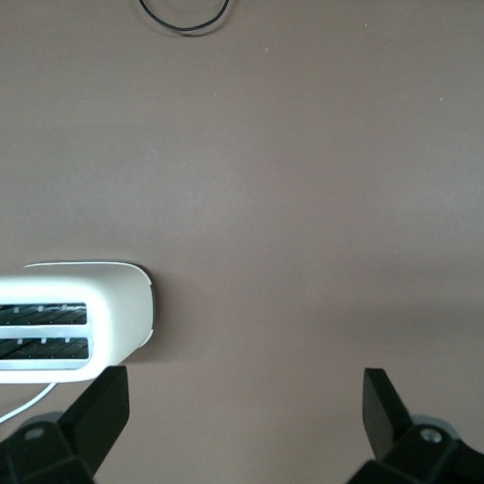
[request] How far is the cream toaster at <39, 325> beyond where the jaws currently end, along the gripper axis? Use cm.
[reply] 32.7
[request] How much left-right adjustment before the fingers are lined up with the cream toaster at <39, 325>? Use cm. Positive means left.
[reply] 27.9
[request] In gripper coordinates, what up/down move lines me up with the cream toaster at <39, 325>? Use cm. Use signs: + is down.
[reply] 7.3
